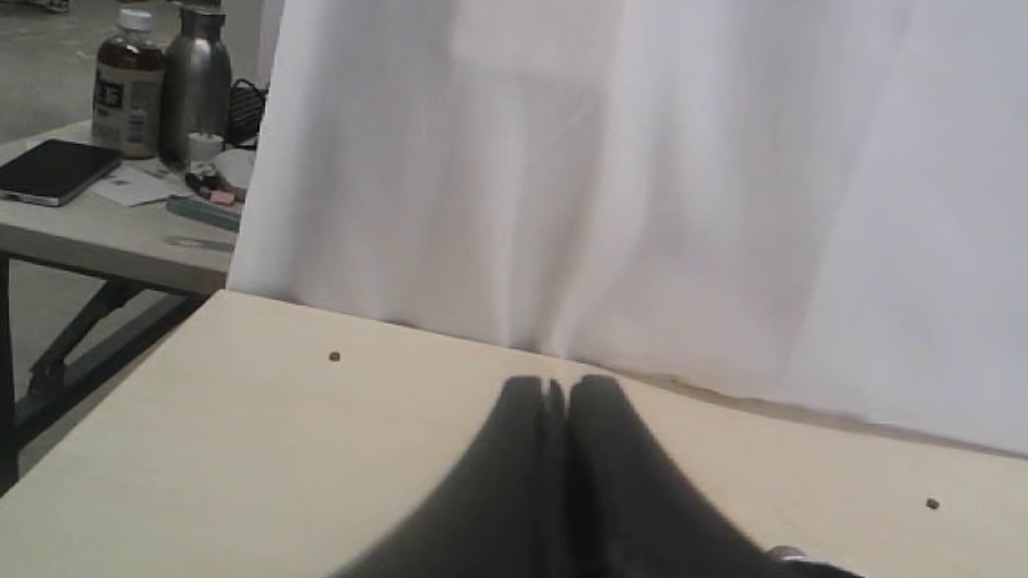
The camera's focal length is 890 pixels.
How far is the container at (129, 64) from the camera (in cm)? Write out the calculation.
True span ≈ 16.6 cm
Edge pixels: (123, 155), (134, 10)
Apparent span = √((134 − 123)² + (155 − 10)²) = 145 px
Depth = focal length × true span / apparent span = 890 × 16.6 / 145 = 101.9 cm
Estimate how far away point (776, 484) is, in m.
0.621
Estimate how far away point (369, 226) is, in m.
0.705
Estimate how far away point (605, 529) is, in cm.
7.7
